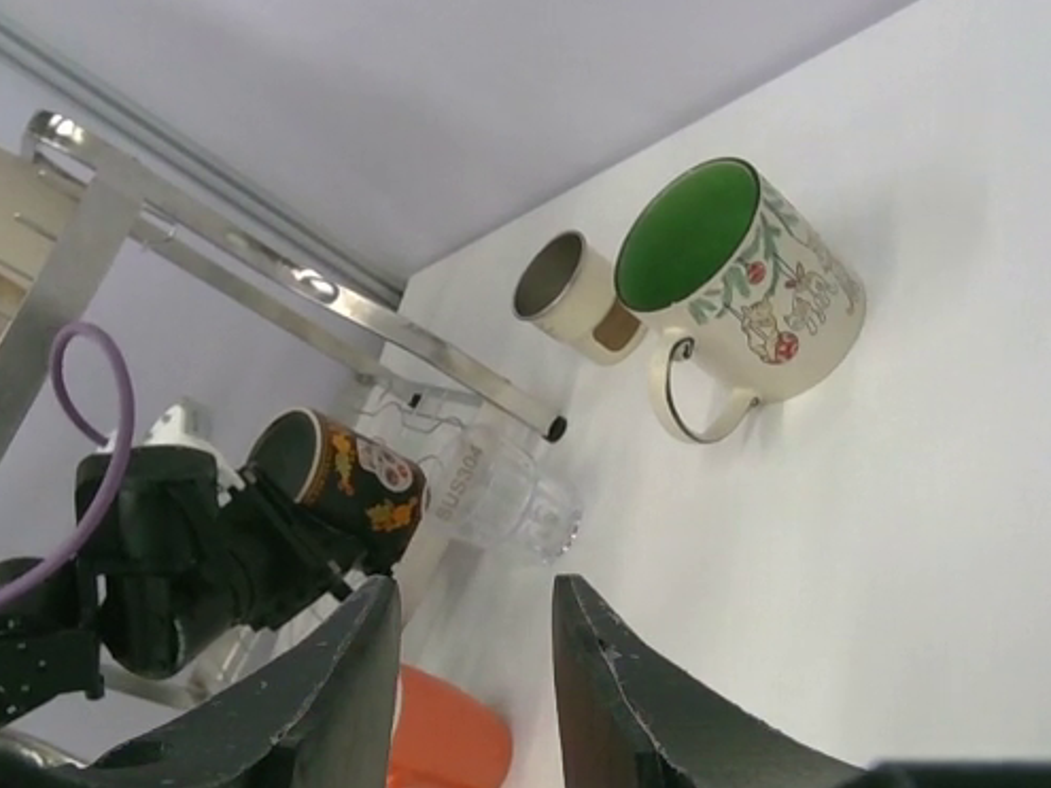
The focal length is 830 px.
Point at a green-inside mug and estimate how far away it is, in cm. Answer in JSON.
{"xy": [742, 294], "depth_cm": 43.7}
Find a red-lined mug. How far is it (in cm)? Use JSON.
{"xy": [449, 744], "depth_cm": 50.8}
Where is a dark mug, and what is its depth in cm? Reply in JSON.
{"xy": [340, 474], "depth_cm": 55.3}
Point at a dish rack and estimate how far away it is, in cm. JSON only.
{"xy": [128, 204], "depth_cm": 50.3}
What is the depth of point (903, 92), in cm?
53.3
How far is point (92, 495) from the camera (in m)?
0.417
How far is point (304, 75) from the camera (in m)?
0.798
